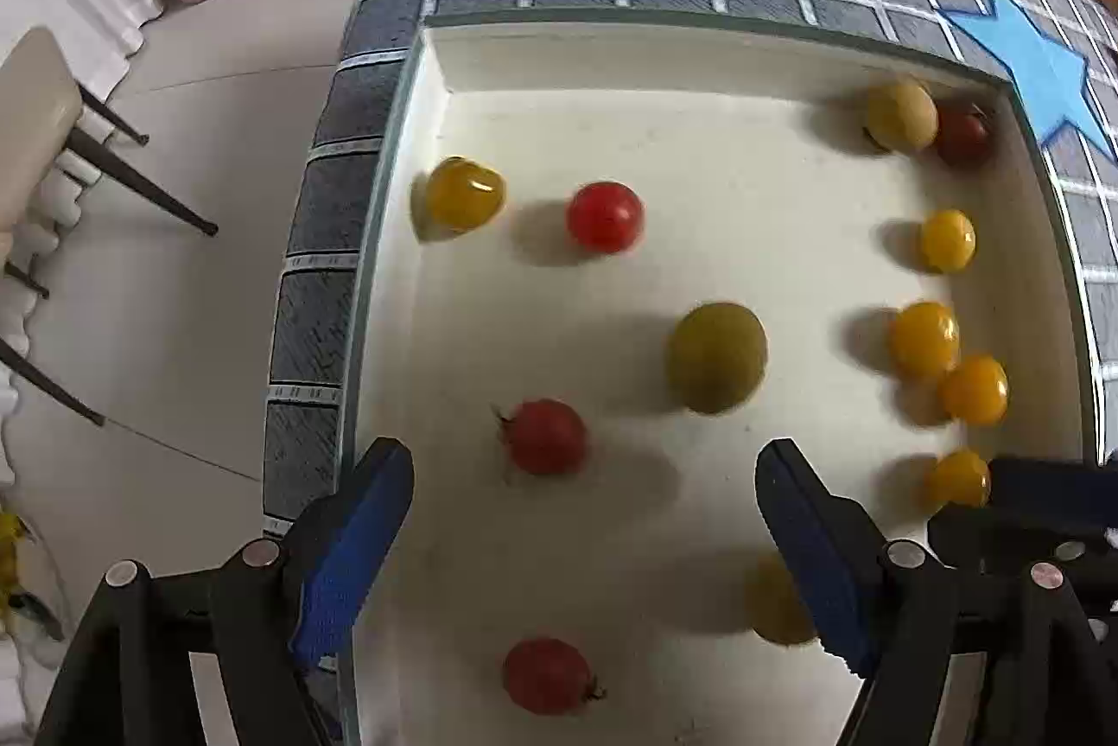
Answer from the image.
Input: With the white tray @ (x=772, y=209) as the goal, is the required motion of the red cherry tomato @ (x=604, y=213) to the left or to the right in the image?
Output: Right.
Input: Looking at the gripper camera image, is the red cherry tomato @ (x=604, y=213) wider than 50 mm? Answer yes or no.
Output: No.
